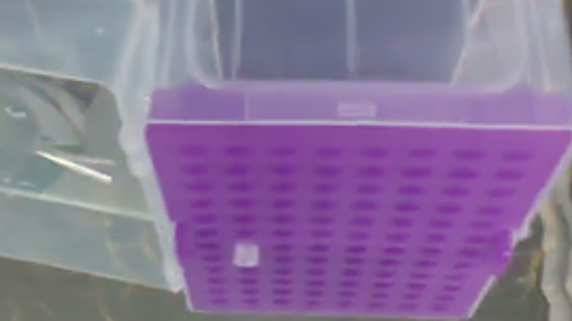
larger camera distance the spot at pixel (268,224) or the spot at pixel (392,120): the spot at pixel (268,224)
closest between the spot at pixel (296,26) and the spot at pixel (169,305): the spot at pixel (296,26)
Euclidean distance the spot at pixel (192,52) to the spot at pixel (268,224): 5.2 cm
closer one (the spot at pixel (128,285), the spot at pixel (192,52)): the spot at pixel (192,52)
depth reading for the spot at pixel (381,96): 17.9 cm
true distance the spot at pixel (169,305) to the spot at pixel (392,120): 27.8 cm
